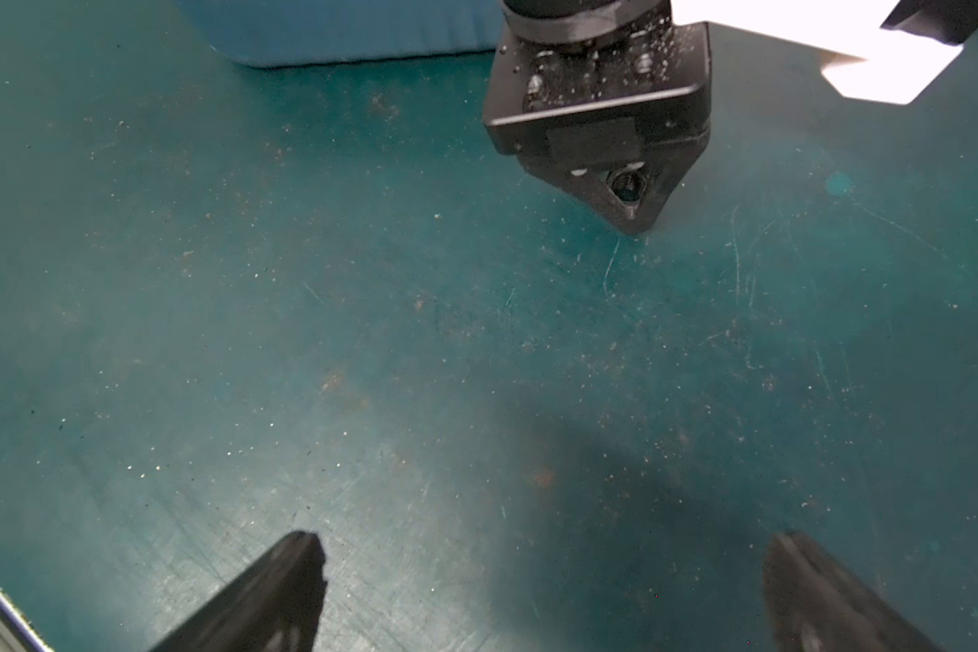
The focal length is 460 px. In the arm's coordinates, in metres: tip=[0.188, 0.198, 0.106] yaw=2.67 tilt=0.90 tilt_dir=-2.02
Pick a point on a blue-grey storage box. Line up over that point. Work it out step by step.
Blue-grey storage box: pixel (281, 5)
Going straight down, the gripper lands at: (540, 548)
Gap right in the picture ≈ -0.134 m
Gap up in the picture ≈ 0.236 m
Picture right, in the arm's axes = (cos(yaw), sin(yaw)) = (cos(2.67), sin(2.67)) = (-0.891, 0.454)
Picture up, in the arm's axes = (-sin(yaw), cos(yaw)) = (-0.454, -0.891)
Move = gap right × picture right + gap up × picture up = -0.134 × (-0.891, 0.454) + 0.236 × (-0.454, -0.891) = (0.012, -0.271) m
Target = tip + move = (0.188, 0.198) + (0.012, -0.271) = (0.200, -0.073) m
Length of the move = √(0.012² + (-0.271)²) = 0.271 m
Lined up before the move (within 0.02 m)? 0.271 ≥ 0.02, so no
